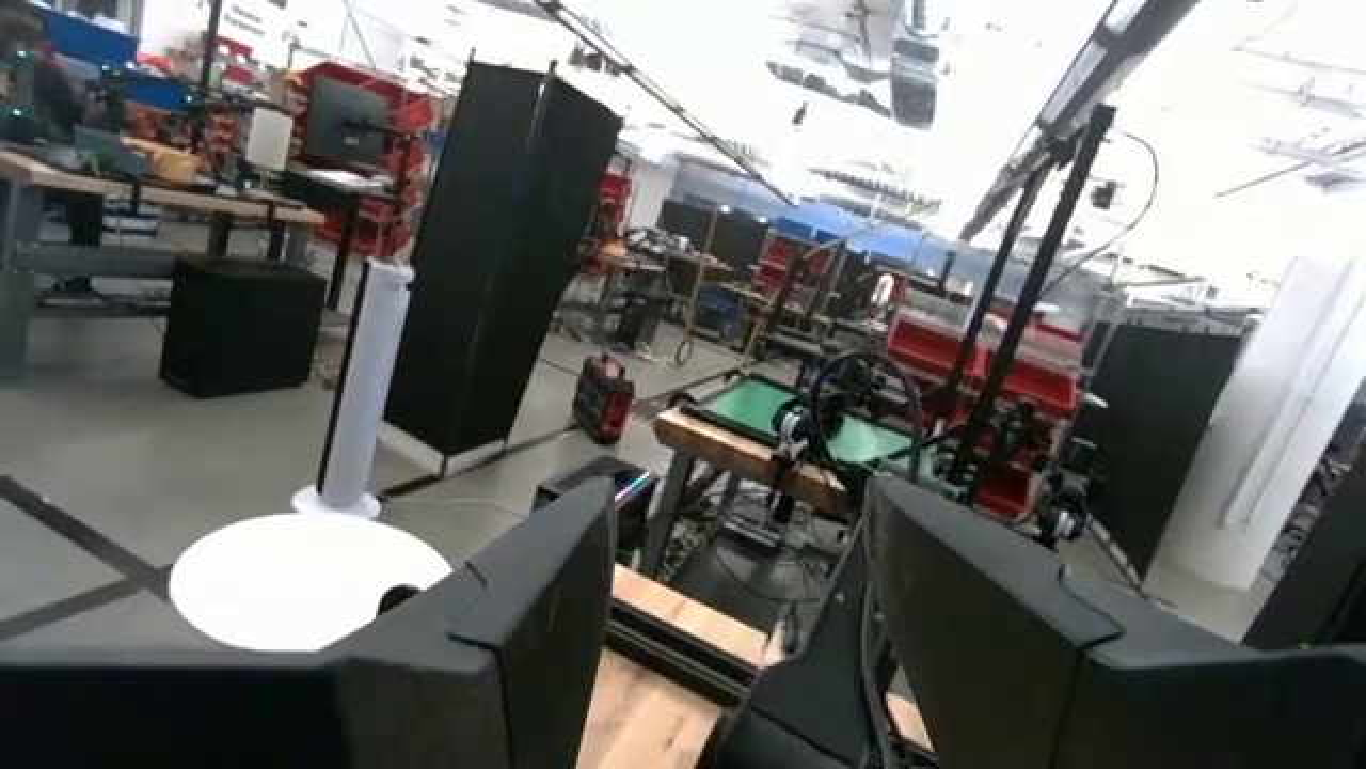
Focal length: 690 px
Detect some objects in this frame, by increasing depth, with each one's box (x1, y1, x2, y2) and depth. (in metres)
- wooden workbench: [578, 568, 931, 769]; 0.694 m
- white round table: [169, 513, 452, 652]; 1.041 m
- wooden workbench: [653, 408, 845, 513]; 1.843 m
- white column: [292, 258, 414, 519]; 2.478 m
- black partition panel: [386, 64, 621, 455]; 2.987 m
- wooden workbench: [0, 150, 324, 226]; 3.116 m
- black box: [160, 258, 327, 397]; 3.160 m
- red storage bin: [986, 350, 1080, 419]; 3.421 m
- black monitor: [301, 75, 391, 167]; 4.078 m
- white column: [1157, 254, 1366, 590]; 4.319 m
- black partition panel: [1074, 325, 1240, 575]; 4.541 m
- black partition panel: [660, 201, 768, 276]; 5.875 m
- white column: [625, 158, 679, 229]; 6.131 m

